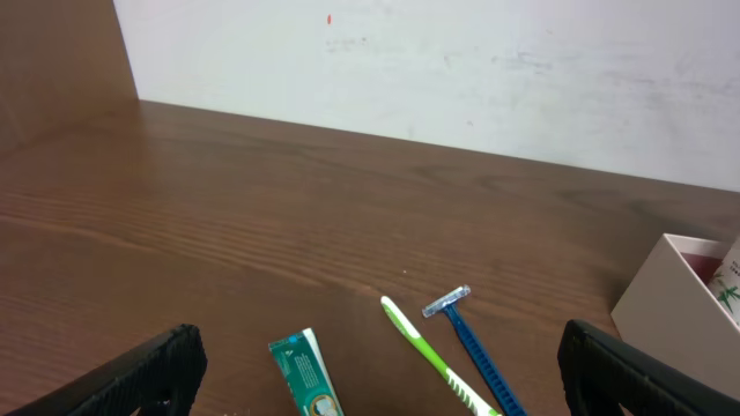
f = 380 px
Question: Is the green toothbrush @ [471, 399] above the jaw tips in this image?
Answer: No.

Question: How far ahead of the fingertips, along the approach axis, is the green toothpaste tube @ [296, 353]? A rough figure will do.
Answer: 5in.

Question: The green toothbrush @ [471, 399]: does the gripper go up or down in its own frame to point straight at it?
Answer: Down.

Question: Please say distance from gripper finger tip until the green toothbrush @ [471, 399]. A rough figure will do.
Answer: 7in.

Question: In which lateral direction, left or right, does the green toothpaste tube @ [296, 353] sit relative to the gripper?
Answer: Left.

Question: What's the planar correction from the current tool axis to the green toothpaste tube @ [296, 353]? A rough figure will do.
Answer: Left 2in, then down 5in.

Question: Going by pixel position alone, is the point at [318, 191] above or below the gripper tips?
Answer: Above.

